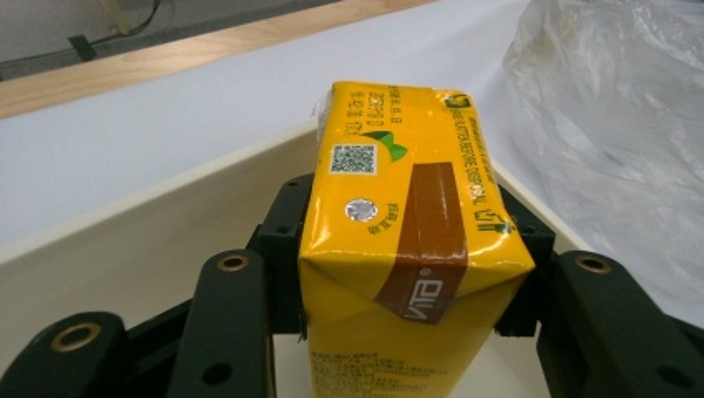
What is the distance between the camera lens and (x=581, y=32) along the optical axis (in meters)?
0.185

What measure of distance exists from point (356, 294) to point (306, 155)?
6.9 cm

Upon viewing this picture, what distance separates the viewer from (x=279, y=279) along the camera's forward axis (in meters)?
0.078

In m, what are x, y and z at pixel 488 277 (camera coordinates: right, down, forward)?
(0.026, 0.015, 0.067)

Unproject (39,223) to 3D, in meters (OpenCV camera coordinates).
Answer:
(-0.156, 0.012, 0.178)

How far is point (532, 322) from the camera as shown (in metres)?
0.080

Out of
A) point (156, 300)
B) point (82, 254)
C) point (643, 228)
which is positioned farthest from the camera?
point (643, 228)

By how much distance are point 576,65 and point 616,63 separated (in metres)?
0.022

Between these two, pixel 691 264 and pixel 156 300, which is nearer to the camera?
pixel 156 300

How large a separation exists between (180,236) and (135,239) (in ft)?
0.045

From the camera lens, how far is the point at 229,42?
0.971 feet

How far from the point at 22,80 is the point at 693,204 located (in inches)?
15.41

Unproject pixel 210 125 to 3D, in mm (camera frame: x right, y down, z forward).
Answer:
(-88, -46, 224)

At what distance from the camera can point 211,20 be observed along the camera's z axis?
136.8 cm

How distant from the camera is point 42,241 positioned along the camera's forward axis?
8.6cm

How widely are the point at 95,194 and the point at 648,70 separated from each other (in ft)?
0.902

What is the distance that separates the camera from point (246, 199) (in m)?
0.123

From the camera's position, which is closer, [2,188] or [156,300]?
[156,300]

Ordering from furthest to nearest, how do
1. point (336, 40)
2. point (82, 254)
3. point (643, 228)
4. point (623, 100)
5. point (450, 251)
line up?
point (336, 40)
point (643, 228)
point (623, 100)
point (82, 254)
point (450, 251)

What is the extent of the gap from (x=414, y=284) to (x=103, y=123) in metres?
0.223

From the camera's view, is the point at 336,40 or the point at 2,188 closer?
the point at 2,188

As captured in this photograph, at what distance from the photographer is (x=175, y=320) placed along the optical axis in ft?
0.226

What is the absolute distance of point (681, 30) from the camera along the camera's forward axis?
0.504ft
